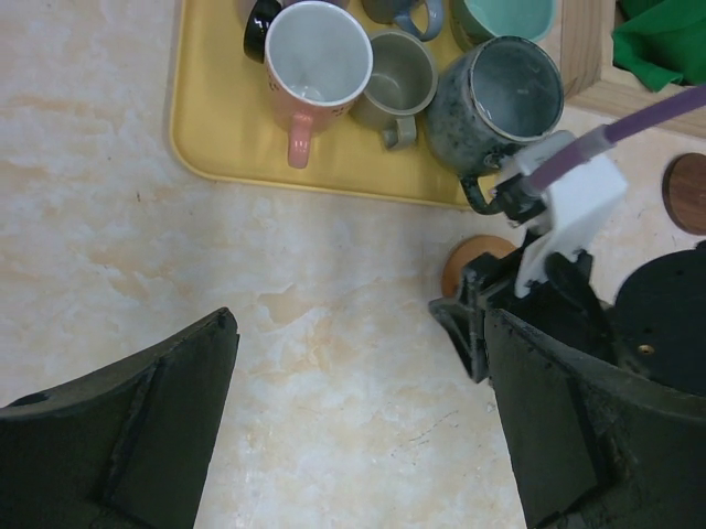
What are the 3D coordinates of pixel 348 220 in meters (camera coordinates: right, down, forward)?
(-0.009, -0.037, 0.357)

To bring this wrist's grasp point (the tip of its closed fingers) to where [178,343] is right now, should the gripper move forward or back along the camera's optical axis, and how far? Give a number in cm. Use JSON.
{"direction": "back", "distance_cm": 4.0}

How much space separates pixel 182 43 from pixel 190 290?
0.626 ft

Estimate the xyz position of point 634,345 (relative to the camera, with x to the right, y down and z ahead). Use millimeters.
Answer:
(96, 28, 148)

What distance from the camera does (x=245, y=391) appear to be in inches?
12.80

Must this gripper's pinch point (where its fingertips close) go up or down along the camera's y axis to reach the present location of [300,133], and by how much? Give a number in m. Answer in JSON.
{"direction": "up", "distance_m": 0.105}

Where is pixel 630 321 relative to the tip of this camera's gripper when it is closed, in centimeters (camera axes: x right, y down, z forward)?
(9.6, 0.1, 0.3)

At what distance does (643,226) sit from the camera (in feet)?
1.445

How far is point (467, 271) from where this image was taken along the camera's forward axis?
0.808 feet

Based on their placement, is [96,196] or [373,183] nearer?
[96,196]

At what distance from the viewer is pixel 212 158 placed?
0.330 metres

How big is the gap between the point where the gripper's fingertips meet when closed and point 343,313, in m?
0.202

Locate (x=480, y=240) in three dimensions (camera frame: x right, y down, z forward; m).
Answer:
(0.108, -0.022, 0.384)

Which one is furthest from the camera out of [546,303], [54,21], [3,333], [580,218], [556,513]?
[54,21]

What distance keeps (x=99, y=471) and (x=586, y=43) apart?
1.576ft

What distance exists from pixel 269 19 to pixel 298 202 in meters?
0.130

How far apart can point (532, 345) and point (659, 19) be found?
0.385 m

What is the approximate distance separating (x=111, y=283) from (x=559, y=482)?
1.016 feet

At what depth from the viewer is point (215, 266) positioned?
1.073 ft

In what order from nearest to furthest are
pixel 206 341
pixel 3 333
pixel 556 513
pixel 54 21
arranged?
1. pixel 556 513
2. pixel 206 341
3. pixel 3 333
4. pixel 54 21

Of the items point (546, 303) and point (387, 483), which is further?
point (387, 483)

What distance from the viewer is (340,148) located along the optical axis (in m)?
0.359

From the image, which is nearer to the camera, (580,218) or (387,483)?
(580,218)

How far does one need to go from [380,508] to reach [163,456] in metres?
0.299

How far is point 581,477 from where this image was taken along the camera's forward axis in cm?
8.3

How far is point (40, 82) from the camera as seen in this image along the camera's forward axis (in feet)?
1.002

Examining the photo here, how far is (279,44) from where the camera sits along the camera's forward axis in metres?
0.283
